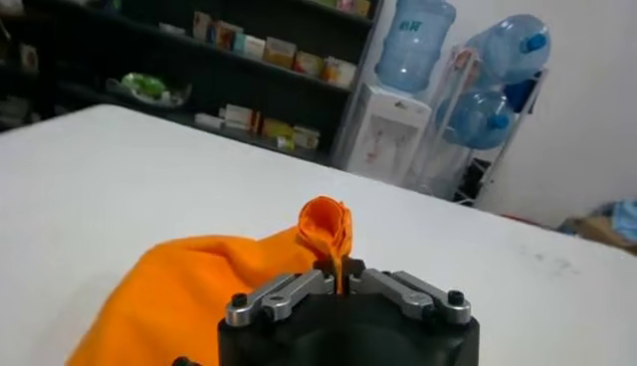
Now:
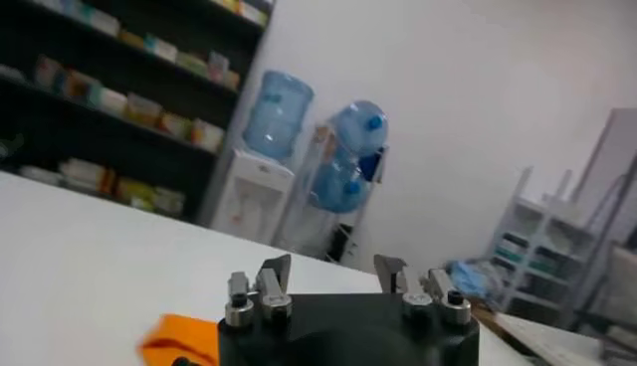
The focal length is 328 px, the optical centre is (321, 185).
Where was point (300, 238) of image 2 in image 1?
[431, 173]
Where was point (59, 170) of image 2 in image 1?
[219, 115]
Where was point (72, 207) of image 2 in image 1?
[273, 164]
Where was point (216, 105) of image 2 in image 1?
[347, 40]
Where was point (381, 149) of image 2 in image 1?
[538, 74]
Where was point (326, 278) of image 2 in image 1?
[499, 232]
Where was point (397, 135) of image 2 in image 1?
[557, 52]
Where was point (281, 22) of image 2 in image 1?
out of view
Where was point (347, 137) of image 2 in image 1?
[495, 62]
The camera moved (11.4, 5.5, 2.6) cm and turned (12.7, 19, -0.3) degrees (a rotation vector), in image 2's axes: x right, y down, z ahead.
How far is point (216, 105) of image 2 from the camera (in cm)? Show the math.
Match in image 1: (347, 40)
Lens distortion: small
Corrected for the turn = (347, 40) rotated by (-12.7, -19, 0.3) degrees = (239, 118)
Parallax in x = 239 - 216 = 23 px
Pixels from centre = 239 - 321 = -82 px
Depth = (focal length * move right - pixels from centre * move ahead) / parallax = (328 * 11.4 - (-82) * 2.6) / 23 = (3739.2 - (-213.2)) / 23 = 3952.4 / 23 = 171.8 cm
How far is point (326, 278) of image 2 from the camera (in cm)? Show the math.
Match in image 1: (499, 232)
Lens distortion: small
Corrected for the turn = (499, 232) rotated by (-12.7, -19, 0.3) degrees = (381, 301)
Parallax in x = 381 - 326 = 55 px
Pixels from centre = 381 - 321 = 60 px
Depth = (focal length * move right - pixels from centre * move ahead) / parallax = (328 * 11.4 - 60 * 2.6) / 55 = (3739.2 - 156) / 55 = 3583.2 / 55 = 65.1 cm
